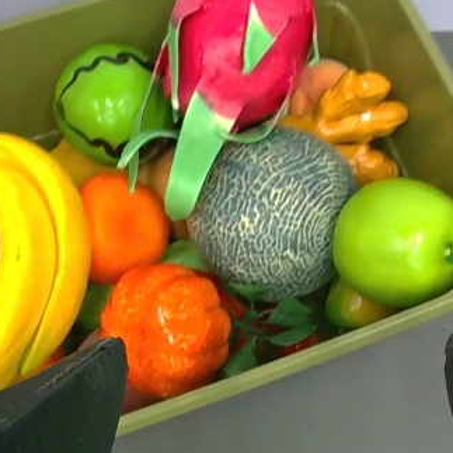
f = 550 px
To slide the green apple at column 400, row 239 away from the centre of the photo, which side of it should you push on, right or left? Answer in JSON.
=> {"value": "left"}
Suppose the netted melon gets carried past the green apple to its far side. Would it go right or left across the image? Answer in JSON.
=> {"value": "right"}
